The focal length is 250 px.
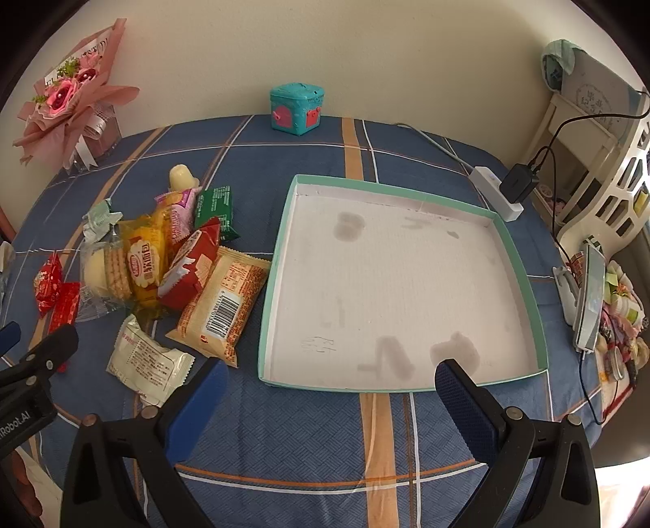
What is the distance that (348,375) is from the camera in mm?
197

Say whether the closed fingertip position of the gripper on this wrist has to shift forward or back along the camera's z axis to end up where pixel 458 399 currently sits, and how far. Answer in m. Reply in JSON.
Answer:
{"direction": "back", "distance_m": 0.050}

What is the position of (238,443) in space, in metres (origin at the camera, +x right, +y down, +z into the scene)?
(-0.071, 0.123, 0.158)

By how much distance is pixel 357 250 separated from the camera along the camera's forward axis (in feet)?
0.858

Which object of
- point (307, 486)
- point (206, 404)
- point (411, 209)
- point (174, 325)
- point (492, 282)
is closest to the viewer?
point (206, 404)

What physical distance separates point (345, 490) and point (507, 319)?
25.0cm

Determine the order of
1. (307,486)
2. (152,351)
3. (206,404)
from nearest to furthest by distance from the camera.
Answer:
1. (206,404)
2. (307,486)
3. (152,351)

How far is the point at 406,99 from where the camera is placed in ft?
1.334

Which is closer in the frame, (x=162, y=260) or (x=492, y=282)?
(x=162, y=260)

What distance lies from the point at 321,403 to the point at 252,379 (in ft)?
0.196

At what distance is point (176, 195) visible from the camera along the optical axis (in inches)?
9.31

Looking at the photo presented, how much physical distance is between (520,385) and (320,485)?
22.9 centimetres

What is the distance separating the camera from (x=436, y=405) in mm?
189

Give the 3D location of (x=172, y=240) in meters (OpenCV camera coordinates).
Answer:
(-0.153, -0.045, 0.207)

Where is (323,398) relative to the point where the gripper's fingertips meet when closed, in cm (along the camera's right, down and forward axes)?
(-0.5, 5.3, 5.7)

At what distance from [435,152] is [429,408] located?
45.1 centimetres

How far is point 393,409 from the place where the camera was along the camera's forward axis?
186 millimetres

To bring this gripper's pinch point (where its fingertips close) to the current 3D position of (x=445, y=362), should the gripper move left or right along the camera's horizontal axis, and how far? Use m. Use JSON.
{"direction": "right", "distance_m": 0.047}

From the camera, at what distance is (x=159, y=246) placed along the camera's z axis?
0.180m

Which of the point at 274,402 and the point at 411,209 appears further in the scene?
the point at 411,209

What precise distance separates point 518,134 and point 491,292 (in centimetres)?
53.3

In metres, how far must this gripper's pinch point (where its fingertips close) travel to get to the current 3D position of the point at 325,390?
0.057

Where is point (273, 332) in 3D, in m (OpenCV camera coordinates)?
(-0.047, 0.039, 0.205)

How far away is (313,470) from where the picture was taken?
0.505 feet

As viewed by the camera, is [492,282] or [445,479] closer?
[445,479]

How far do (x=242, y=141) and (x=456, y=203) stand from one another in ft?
1.164

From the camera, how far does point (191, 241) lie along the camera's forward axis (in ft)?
0.652
